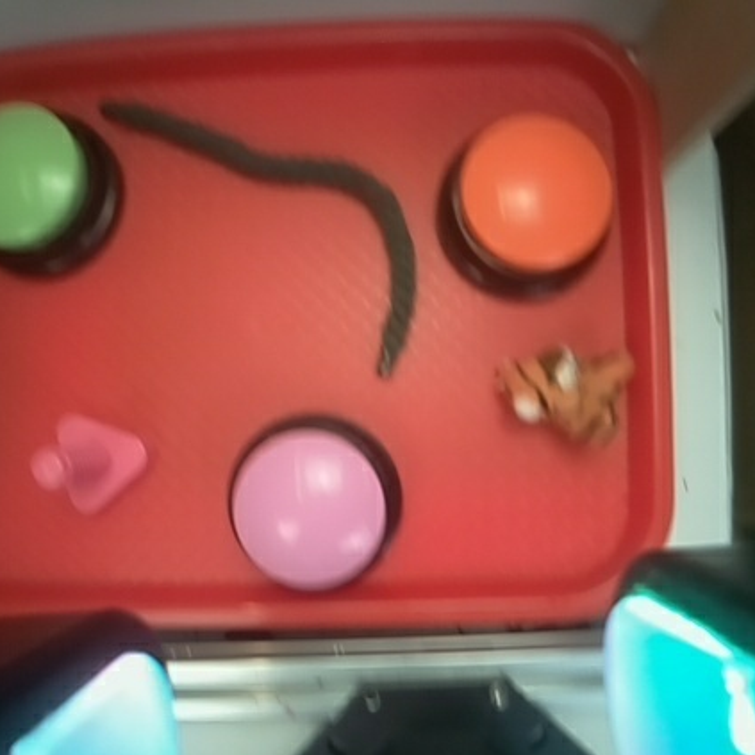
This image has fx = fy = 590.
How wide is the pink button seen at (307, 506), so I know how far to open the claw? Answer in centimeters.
~6.8 cm.
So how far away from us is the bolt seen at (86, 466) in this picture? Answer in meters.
~0.272 m.
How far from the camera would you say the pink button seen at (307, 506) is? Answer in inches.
~10.3 in.
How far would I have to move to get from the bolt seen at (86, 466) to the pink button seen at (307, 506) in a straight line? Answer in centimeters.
~10.8 cm.
